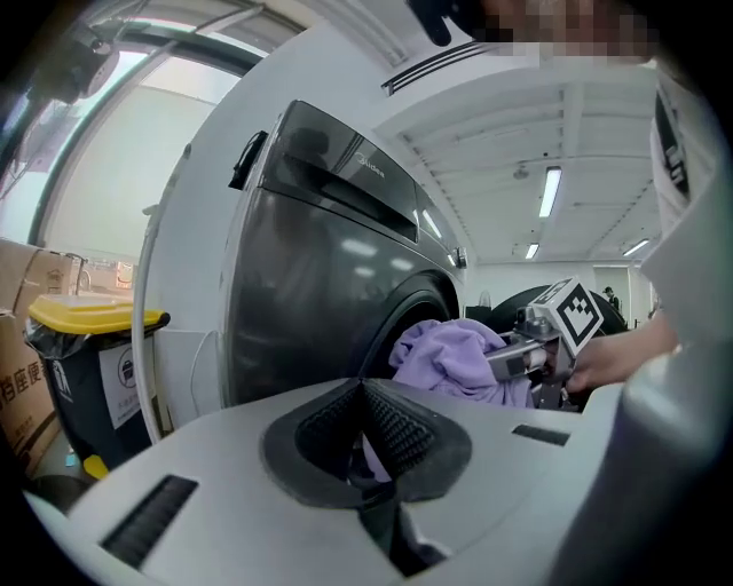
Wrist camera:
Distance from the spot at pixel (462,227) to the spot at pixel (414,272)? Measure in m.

4.257 m

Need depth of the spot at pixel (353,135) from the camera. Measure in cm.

16.2 cm, roughly.

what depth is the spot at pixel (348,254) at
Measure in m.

I'd estimate 0.154 m.

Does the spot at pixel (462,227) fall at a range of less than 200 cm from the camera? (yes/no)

No

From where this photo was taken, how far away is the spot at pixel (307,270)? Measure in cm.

12.9 cm or so.

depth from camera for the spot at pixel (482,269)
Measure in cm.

Depth: 477.9 cm.

